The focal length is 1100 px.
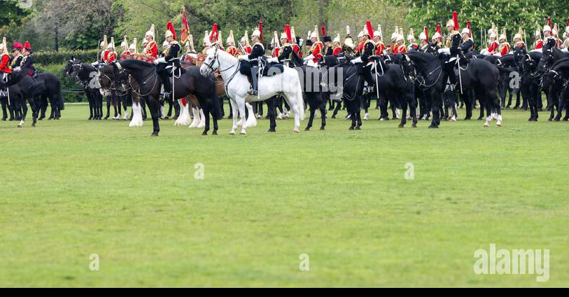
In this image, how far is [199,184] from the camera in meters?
16.5

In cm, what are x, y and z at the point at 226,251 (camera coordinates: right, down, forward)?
(-57, 101, 1084)

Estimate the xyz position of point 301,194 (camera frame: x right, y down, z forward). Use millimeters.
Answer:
(231, 627, 15096)

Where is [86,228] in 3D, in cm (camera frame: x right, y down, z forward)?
(-224, 90, 1251)

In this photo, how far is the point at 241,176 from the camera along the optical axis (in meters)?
17.6

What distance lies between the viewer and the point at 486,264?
32.6ft

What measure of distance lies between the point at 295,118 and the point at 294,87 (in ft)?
2.81

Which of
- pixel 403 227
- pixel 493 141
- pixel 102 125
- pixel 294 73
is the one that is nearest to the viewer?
pixel 403 227

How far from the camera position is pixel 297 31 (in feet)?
213

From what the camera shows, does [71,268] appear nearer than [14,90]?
Yes

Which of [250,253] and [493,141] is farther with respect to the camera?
[493,141]

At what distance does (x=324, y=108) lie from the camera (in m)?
31.8

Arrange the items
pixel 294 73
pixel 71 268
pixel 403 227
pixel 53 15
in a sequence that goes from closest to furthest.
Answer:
pixel 71 268 → pixel 403 227 → pixel 294 73 → pixel 53 15

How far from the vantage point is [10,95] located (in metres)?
36.5

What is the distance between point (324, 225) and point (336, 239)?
907mm

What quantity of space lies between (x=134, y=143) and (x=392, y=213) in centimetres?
1377

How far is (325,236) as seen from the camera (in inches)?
459

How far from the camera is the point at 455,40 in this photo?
30.2 m

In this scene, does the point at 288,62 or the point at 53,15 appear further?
the point at 53,15

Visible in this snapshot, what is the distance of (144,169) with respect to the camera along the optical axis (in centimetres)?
1927

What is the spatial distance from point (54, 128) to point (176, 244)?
2358cm

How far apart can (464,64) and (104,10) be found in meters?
36.6
